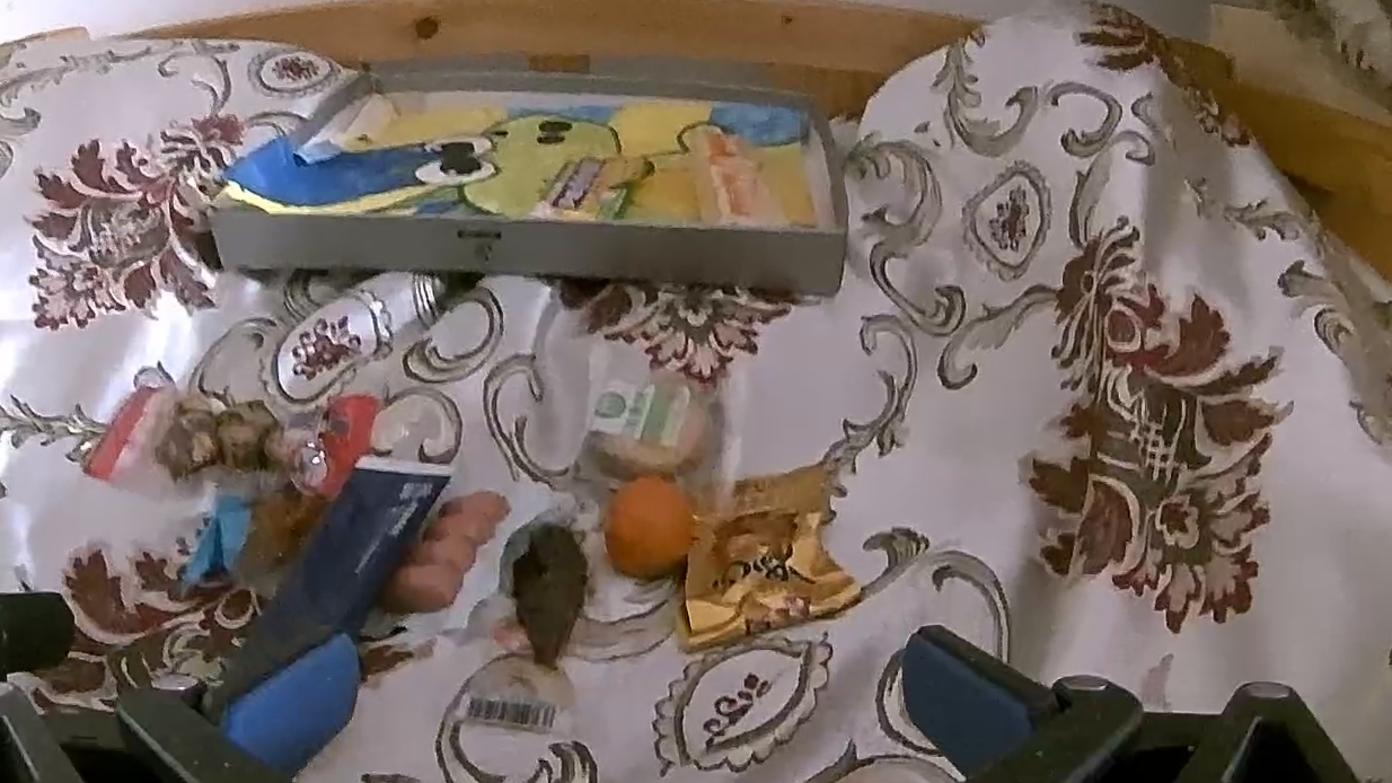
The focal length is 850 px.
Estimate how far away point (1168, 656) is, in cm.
21.1
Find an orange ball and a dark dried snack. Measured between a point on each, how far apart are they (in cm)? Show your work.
Orange ball: at (649, 530), depth ≈ 30.9 cm
Dark dried snack: at (554, 571), depth ≈ 30.0 cm
Offset in the image plane ≈ 3.7 cm
Depth offset = 30.9 - 30.0 = 0.9 cm
Straight-line distance = √(offset in the image plane² + depth offset²) = √(3.7² + 0.9²) = 3.8 cm
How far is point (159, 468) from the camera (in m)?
0.343
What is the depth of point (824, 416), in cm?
37.8
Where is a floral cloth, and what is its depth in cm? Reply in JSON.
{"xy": [1118, 423], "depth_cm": 25.4}
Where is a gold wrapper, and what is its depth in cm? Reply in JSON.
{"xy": [761, 566], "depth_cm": 29.5}
